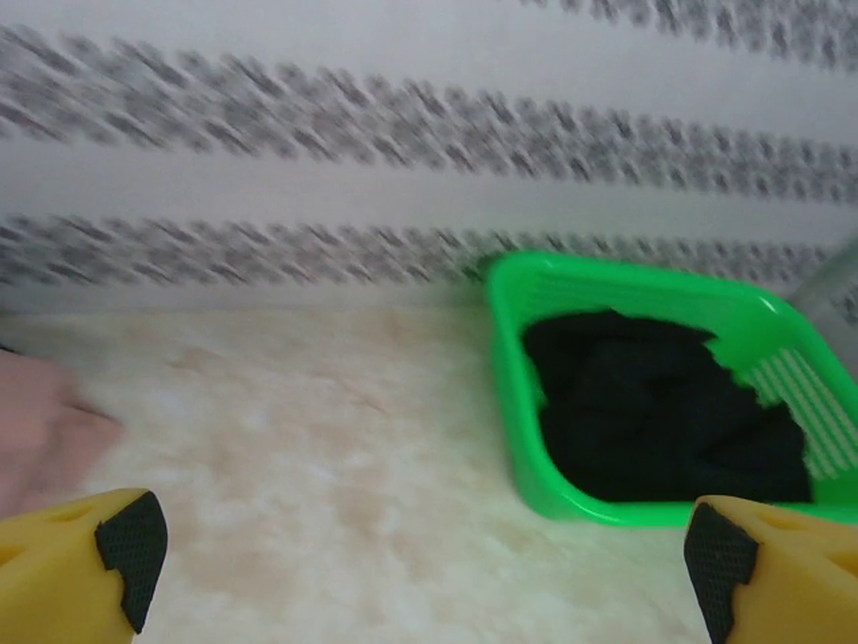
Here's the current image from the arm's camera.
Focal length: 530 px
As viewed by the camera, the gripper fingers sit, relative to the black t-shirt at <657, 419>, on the left.
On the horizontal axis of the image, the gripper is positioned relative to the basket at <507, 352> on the left.
